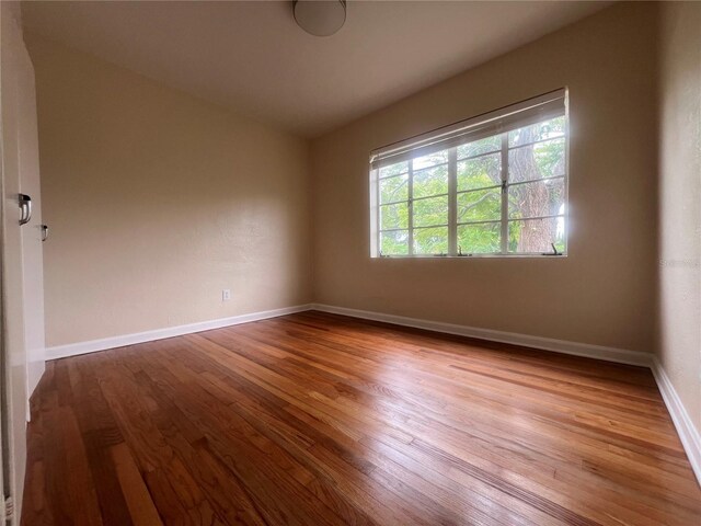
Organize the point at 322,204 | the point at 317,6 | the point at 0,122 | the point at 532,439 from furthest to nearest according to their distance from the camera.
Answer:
the point at 322,204, the point at 317,6, the point at 532,439, the point at 0,122

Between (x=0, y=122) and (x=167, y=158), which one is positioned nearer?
(x=0, y=122)

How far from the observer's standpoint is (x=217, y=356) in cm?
213

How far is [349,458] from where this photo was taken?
1.02m

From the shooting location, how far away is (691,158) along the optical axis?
110cm

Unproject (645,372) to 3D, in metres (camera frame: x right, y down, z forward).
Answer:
(1.84, 0.68, 1.70)

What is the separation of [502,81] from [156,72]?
3084 millimetres

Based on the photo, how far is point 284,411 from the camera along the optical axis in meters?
1.35

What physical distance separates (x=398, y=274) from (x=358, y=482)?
232 cm

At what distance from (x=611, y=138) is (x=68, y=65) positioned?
13.6ft

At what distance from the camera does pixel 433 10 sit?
1857mm

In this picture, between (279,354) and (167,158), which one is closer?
(279,354)

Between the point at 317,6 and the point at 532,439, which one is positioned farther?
the point at 317,6

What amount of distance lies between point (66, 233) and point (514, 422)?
329cm

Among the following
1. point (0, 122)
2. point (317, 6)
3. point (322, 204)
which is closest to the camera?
point (0, 122)

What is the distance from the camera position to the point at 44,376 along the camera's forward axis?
1835 mm

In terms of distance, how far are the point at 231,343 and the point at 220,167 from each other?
194cm

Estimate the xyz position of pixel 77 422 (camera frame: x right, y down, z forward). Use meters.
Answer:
(-1.30, 0.76, 1.30)

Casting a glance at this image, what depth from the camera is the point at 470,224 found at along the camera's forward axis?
8.38 ft

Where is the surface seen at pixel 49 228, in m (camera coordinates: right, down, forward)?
(-2.31, -0.26, 2.10)

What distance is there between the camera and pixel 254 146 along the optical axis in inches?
133

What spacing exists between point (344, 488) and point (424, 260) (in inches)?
88.8

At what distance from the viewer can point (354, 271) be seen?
355 centimetres
